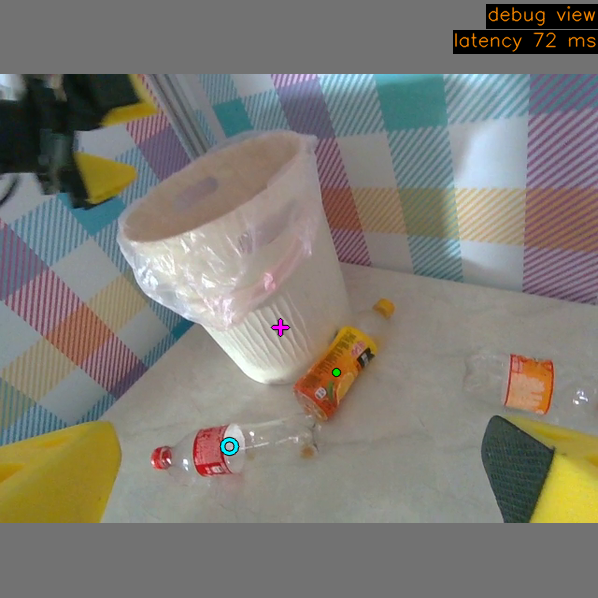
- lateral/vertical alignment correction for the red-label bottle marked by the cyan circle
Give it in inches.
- Left by 3.4 inches, then down by 11.8 inches
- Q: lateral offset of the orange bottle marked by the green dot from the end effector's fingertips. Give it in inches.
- Right by 2.1 inches
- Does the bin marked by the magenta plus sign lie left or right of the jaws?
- Left
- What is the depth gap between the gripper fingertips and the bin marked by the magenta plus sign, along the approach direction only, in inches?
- 13.9 inches
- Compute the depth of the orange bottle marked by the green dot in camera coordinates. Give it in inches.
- 19.3 inches
